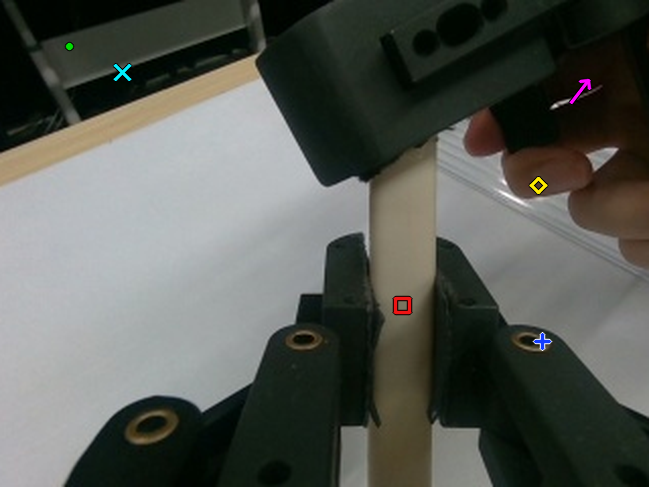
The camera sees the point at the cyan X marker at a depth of 1628 millimetres.
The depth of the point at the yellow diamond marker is 151 millimetres.
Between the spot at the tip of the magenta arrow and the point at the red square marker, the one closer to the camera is the point at the red square marker.
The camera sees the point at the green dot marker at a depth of 1439 millimetres.
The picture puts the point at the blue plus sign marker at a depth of 72 millimetres.
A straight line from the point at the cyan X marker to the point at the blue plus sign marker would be 1846 millimetres long.
